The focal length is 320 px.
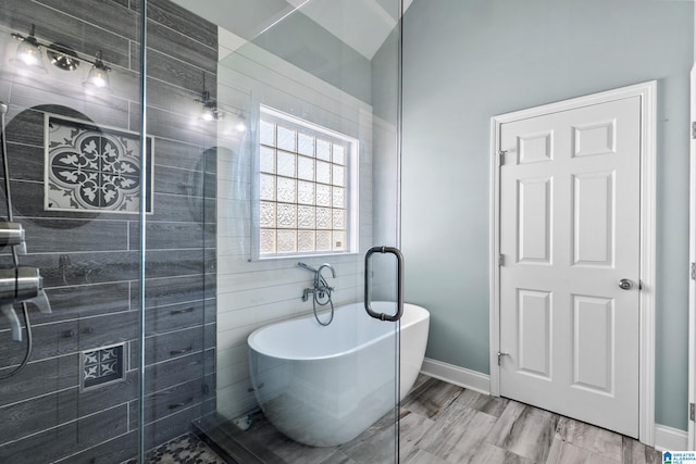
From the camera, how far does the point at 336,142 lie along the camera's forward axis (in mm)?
1398

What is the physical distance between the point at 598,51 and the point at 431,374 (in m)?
2.56

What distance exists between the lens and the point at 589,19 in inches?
80.4

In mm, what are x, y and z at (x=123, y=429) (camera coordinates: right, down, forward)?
(-976, 860, 1396)

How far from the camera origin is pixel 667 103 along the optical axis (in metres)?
1.78

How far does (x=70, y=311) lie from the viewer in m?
1.27

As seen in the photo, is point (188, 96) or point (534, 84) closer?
point (188, 96)

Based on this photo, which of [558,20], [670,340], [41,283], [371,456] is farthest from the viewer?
[558,20]

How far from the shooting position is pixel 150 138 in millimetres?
1437

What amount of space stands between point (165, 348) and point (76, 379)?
32cm

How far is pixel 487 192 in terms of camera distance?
241 centimetres

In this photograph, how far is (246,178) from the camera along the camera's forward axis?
1478 mm

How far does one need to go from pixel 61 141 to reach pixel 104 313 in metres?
0.70

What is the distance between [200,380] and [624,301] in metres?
2.37

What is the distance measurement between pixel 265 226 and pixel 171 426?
1.00 m

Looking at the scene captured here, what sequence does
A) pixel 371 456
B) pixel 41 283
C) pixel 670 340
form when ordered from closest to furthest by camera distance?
pixel 41 283, pixel 371 456, pixel 670 340

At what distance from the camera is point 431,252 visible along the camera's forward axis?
2.70 metres

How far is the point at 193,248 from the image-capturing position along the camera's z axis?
4.89ft

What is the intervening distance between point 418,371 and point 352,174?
1.55 m

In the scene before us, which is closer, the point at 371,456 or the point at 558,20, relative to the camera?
the point at 371,456

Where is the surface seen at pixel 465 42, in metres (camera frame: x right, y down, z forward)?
(0.94, -1.50, 2.55)

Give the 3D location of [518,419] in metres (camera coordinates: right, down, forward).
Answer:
(1.09, 1.20, 2.05)
